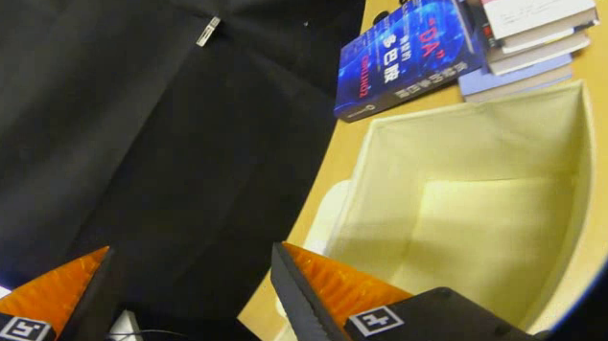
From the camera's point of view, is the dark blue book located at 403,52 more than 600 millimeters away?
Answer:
No.
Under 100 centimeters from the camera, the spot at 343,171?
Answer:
Yes.
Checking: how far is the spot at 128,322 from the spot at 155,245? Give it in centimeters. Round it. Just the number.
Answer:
29
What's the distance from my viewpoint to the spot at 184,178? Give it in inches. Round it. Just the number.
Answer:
33
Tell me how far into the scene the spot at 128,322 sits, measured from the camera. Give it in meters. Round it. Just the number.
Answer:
0.71
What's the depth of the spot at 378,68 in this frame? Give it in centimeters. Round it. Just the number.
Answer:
46
